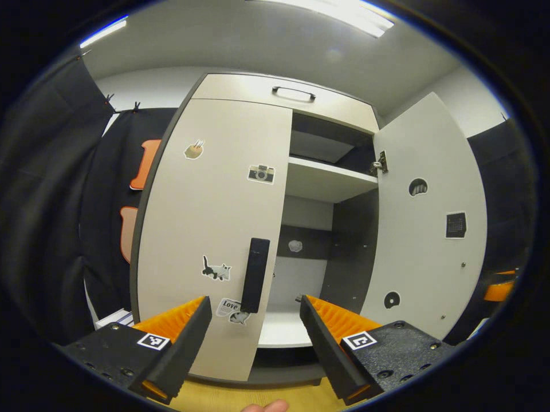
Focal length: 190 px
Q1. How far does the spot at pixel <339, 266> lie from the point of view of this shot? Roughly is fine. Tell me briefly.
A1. Its depth is about 0.54 meters.

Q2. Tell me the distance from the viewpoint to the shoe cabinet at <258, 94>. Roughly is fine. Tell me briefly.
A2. Approximately 0.39 meters.

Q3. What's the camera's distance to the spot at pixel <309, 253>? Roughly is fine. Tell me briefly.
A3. 0.64 meters or so.

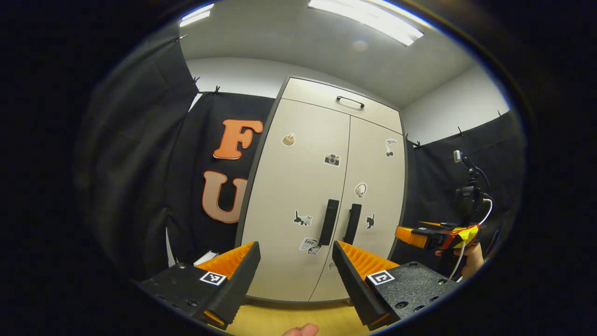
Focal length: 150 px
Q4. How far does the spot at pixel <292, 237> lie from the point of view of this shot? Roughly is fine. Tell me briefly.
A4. Its depth is about 0.38 meters.

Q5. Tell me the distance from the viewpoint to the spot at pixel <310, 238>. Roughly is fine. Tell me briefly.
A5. Approximately 0.39 meters.

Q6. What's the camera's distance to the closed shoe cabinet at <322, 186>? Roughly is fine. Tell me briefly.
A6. 0.42 meters or so.

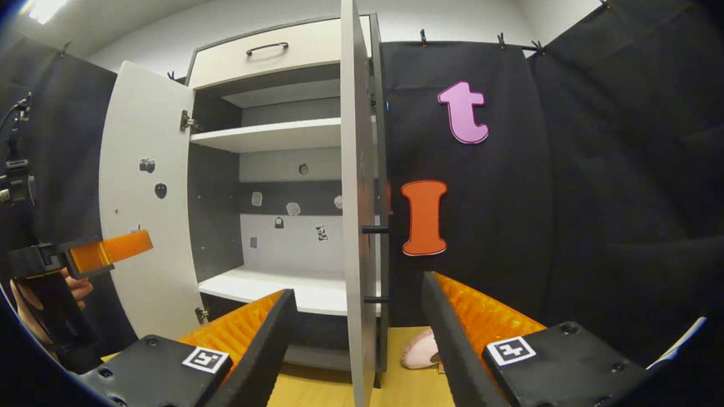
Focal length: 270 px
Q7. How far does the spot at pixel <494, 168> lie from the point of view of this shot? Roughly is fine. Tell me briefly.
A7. Its depth is about 0.77 meters.

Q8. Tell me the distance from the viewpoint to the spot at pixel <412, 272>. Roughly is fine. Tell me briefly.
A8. Approximately 0.80 meters.

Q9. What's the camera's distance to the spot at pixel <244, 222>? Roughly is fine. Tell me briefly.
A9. 0.75 meters or so.

